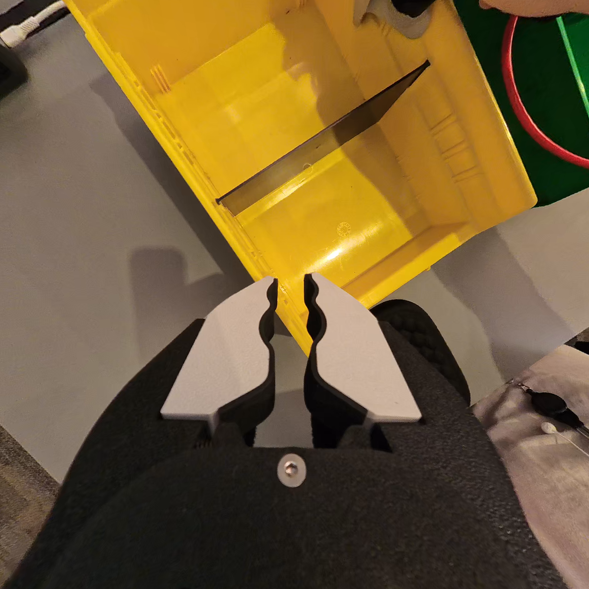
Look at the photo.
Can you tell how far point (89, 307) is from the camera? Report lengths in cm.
~25.9 cm

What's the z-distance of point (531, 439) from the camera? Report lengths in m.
~0.287 m

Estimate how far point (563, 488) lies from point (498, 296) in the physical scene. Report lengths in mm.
~203 mm

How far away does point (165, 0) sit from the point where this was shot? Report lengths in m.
~0.180 m

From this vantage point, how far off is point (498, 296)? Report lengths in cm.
~31.3 cm

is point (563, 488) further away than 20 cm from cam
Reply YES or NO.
YES

